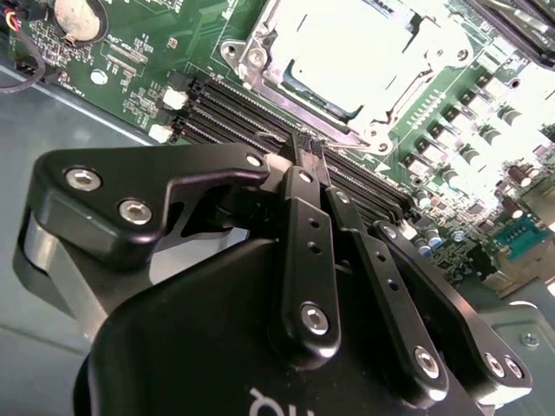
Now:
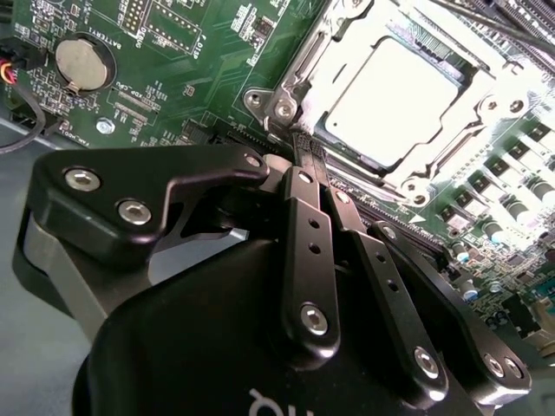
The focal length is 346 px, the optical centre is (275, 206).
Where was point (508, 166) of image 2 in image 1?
[459, 113]
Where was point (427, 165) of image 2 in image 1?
[387, 113]
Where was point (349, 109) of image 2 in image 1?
[313, 57]
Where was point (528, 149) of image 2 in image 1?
[475, 96]
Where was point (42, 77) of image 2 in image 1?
[43, 30]
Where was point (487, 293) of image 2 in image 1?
[452, 243]
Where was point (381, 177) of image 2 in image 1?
[345, 123]
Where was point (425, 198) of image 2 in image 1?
[388, 146]
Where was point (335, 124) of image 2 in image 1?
[300, 71]
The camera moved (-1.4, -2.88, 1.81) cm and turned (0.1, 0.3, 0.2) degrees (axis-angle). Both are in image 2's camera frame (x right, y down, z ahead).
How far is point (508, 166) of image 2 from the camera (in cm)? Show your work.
Match in image 1: (459, 113)
Lens distortion: small
Corrected for the turn = (459, 113) rotated by (-0.1, -0.3, -0.2) degrees = (456, 113)
Disparity in y = 113 − 166 = -53 px
Pixels from centre = 113 − 206 = -93 px
Depth = (focal length × move down − pixels from centre × move ahead) / disparity = (346 × (-2.88) − (-93) × 1.81) / (-53) = (-996.48 − (-168.33)) / (-53) = -828.15 / (-53) = 15.6 cm
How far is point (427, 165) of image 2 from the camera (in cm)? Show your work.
Match in image 1: (387, 113)
Lens distortion: small
Corrected for the turn = (387, 113) rotated by (-0.1, -0.3, -0.2) degrees = (385, 113)
Disparity in y = 113 − 165 = -52 px
Pixels from centre = 113 − 206 = -93 px
Depth = (focal length × move down − pixels from centre × move ahead) / disparity = (346 × (-2.88) − (-93) × 1.81) / (-52) = (-996.48 − (-168.33)) / (-52) = -828.15 / (-52) = 15.9 cm
